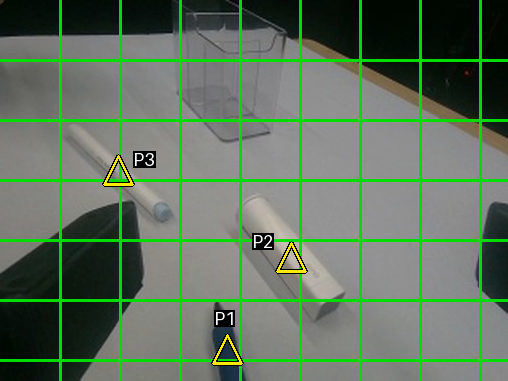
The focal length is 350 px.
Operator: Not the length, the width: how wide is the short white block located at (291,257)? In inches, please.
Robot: 0.9
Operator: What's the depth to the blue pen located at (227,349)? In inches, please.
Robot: 6.6
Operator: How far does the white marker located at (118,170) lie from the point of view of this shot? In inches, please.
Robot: 10.4
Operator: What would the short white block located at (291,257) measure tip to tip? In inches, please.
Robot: 3.5
